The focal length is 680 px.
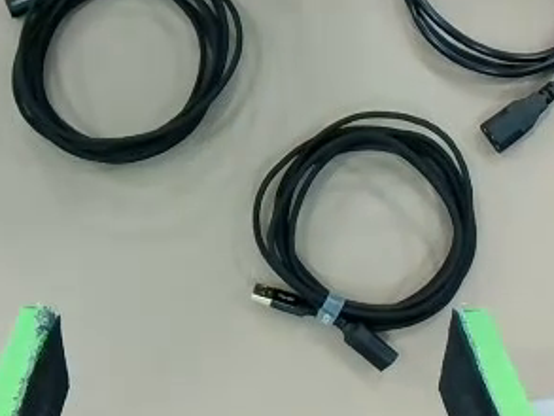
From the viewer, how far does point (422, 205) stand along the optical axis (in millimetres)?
434

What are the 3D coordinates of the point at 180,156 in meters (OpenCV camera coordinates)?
(-0.062, -0.033, 0.433)

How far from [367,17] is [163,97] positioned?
0.151 m

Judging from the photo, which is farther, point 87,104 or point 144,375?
point 87,104

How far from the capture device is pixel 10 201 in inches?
16.68

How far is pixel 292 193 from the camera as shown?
0.420 meters

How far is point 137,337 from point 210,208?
93mm

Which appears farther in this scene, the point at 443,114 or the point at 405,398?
the point at 443,114

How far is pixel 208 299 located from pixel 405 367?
5.12 inches

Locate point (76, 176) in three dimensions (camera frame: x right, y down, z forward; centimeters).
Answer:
(-13.0, -1.9, 42.8)

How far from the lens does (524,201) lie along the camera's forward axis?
43.7 cm

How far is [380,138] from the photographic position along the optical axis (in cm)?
42.3

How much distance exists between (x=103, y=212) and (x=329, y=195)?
0.477 feet

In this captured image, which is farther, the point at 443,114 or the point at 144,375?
the point at 443,114

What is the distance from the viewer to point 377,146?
427 mm

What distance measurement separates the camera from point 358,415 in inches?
16.08

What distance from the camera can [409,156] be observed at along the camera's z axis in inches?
16.72

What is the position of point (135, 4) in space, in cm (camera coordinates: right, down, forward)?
(-9.8, -14.1, 45.2)

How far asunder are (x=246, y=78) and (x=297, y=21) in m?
0.055

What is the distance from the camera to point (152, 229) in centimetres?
42.4
